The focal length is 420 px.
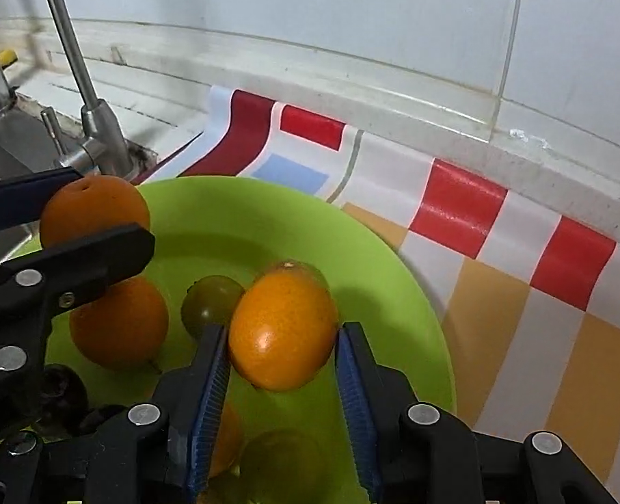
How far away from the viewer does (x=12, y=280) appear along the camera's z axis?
0.087 metres

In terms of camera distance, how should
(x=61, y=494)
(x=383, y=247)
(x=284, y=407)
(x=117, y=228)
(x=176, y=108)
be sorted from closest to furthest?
(x=61, y=494), (x=117, y=228), (x=284, y=407), (x=383, y=247), (x=176, y=108)

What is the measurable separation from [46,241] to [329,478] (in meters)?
0.129

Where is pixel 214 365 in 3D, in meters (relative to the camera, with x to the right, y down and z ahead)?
(-0.024, 0.029, 0.101)

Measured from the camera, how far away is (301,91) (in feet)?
0.773

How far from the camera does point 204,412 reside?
8.4 cm

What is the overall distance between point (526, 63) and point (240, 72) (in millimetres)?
174

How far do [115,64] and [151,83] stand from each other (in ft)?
0.184

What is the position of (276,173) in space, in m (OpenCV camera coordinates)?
(-0.020, -0.046, 0.246)

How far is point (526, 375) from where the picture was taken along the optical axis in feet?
0.523

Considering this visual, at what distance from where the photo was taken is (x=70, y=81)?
36.5 cm

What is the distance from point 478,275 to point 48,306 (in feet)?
0.590

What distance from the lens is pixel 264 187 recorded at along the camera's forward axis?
0.680 feet

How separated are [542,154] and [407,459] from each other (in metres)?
0.173

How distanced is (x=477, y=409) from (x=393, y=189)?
0.124 metres

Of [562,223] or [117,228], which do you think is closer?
[117,228]

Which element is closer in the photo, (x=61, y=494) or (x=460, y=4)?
(x=61, y=494)

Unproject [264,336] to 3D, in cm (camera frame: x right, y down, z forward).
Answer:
(-1.2, 2.2, 10.9)

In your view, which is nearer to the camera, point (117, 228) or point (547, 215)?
point (117, 228)

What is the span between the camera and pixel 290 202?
0.659 ft

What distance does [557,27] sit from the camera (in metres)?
0.144

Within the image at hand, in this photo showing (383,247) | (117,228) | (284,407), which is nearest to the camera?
(117,228)

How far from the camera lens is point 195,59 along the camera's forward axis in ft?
0.887
